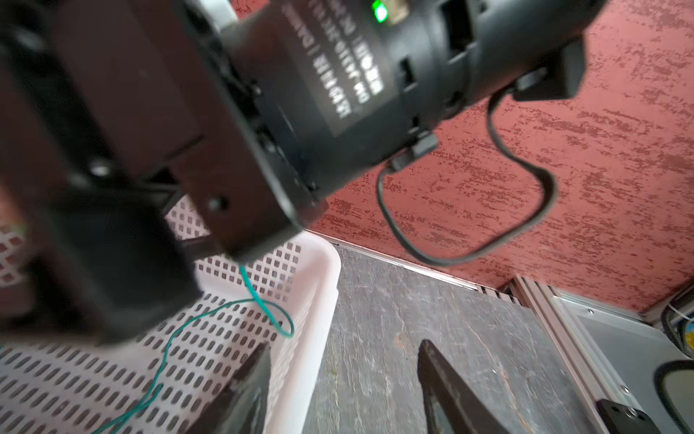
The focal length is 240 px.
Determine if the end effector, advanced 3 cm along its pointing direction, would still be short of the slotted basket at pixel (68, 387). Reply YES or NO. YES.
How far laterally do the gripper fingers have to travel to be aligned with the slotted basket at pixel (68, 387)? Left by 23.7 cm.
